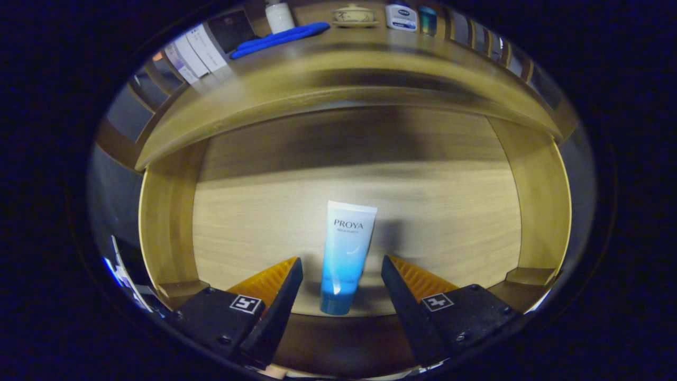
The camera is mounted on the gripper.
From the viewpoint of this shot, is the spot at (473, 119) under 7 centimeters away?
no
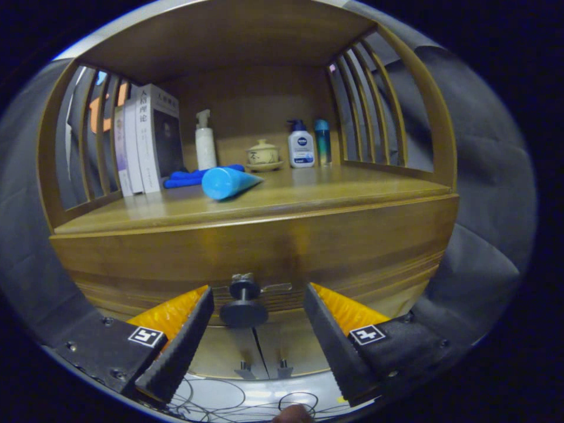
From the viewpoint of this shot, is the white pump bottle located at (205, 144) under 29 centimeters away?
no
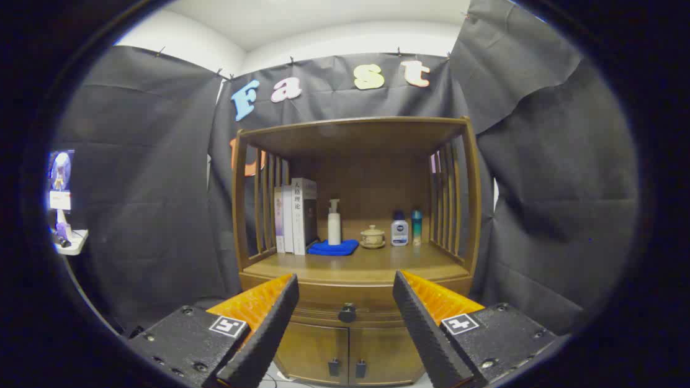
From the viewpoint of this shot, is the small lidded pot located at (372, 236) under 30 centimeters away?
no
